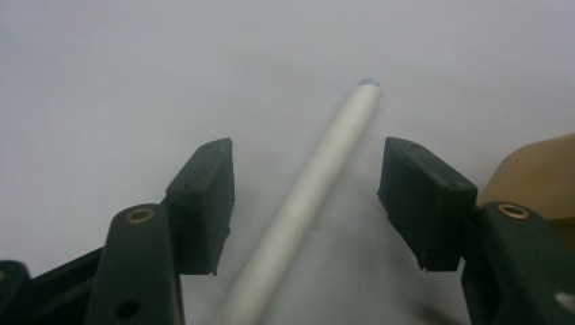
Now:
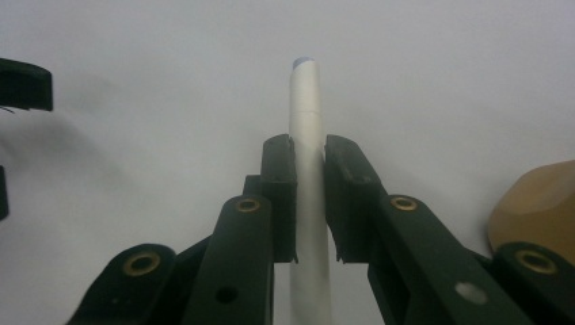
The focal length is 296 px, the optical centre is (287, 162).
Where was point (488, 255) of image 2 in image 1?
hidden
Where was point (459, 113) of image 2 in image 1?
[412, 82]
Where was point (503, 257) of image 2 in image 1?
on the gripper
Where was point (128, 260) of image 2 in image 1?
on the gripper
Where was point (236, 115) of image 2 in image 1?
[112, 111]
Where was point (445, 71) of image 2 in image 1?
[389, 32]
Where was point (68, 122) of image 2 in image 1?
out of view
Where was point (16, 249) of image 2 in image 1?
out of view
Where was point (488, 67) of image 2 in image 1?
[437, 25]
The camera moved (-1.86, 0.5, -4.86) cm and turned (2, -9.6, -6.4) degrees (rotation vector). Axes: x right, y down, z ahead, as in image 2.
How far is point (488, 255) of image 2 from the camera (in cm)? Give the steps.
Same point in image 1: hidden, so can't triangulate
Depth by eye ≈ 13.4 cm
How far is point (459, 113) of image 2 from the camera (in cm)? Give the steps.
Same point in image 1: (412, 82)
Lens distortion: small
With the camera's turn undone = (412, 82) rotated by (-2, 9.6, 6.4) degrees = (483, 105)
Parallax in x = 483 - 459 = 24 px
Pixels from centre = 483 - 287 = 196 px
Depth = (focal length × move right - pixels from centre × move ahead) / parallax = (296 × (-1.86) - 196 × (-4.86)) / 24 = (-550.56 - (-952.56)) / 24 = 402 / 24 = 16.8 cm
